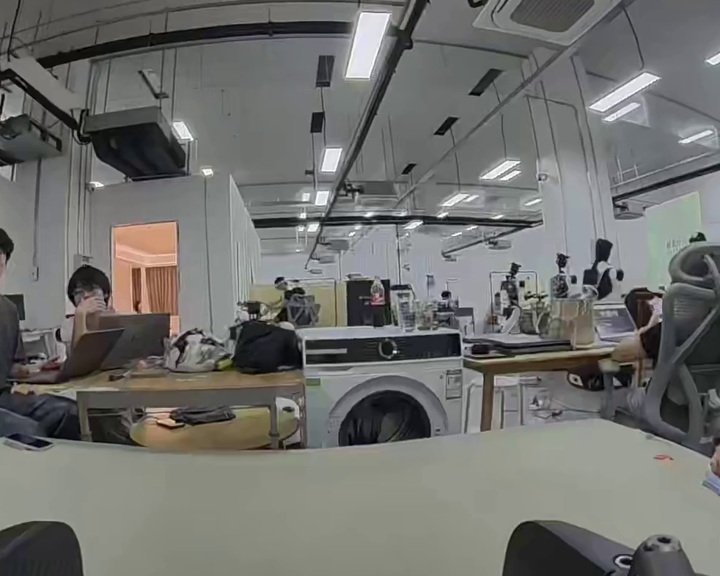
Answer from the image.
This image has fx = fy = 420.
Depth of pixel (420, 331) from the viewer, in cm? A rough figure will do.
The camera sees pixel (420, 331) at a depth of 154 centimetres.

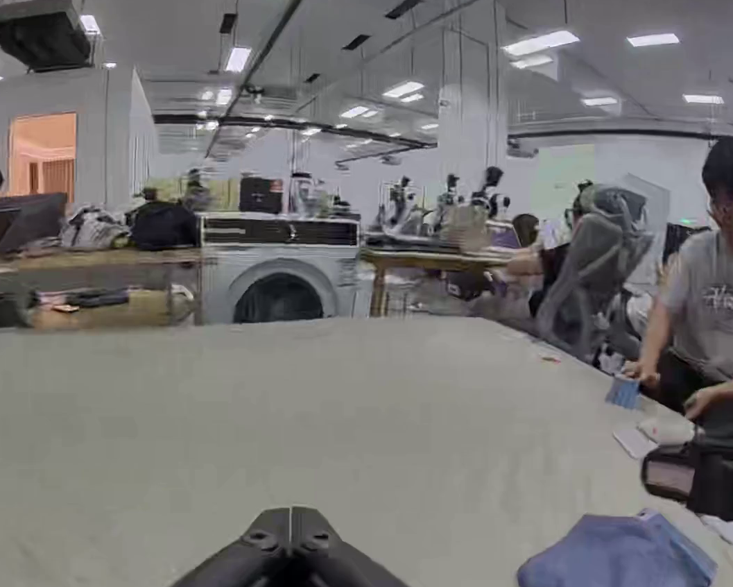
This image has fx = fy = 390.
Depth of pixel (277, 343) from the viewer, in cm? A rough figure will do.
The camera sees pixel (277, 343) at a depth of 94 centimetres.

